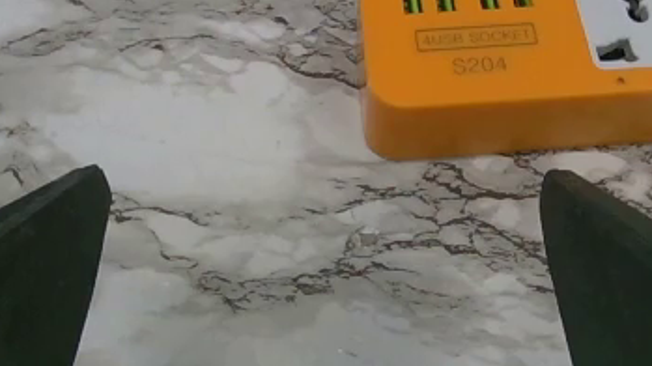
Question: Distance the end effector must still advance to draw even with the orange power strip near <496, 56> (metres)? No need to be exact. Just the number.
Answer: 0.05

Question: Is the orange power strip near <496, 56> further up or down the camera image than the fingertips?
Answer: Up

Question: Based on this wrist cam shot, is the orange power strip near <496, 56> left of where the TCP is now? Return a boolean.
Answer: False

